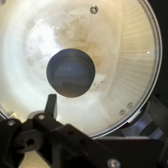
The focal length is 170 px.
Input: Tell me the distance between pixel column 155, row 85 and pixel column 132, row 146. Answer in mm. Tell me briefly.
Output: 296 millimeters
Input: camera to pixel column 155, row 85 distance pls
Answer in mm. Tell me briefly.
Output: It's roughly 362 millimeters from the lens.
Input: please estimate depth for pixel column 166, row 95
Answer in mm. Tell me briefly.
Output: It's roughly 375 millimeters from the lens.
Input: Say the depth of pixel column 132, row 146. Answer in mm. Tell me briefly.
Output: About 93 millimeters.
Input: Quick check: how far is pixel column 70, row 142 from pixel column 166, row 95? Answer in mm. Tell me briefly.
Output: Just about 341 millimeters.
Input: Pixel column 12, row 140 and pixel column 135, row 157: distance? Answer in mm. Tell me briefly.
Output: The distance is about 64 millimeters.
